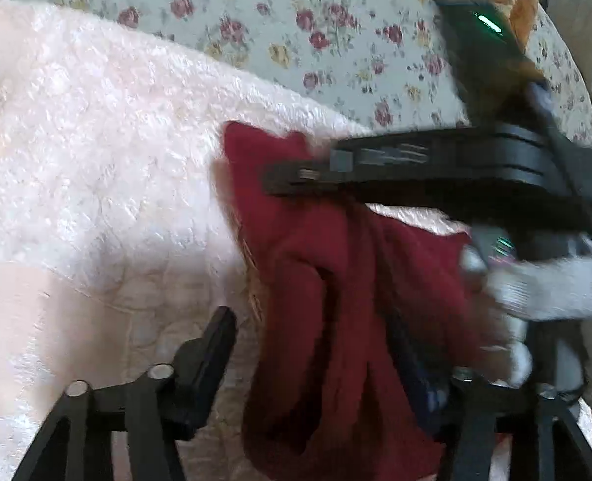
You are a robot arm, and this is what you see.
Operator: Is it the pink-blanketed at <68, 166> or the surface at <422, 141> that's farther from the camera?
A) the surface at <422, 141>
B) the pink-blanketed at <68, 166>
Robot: B
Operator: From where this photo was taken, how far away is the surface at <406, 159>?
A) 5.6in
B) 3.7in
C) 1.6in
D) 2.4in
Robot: B
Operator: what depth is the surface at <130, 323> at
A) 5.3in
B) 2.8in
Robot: A
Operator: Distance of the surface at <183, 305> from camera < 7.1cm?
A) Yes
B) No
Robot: B
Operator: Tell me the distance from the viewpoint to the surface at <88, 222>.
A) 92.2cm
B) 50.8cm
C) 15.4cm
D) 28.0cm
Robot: C
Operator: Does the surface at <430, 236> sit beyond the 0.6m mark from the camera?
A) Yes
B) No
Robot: B
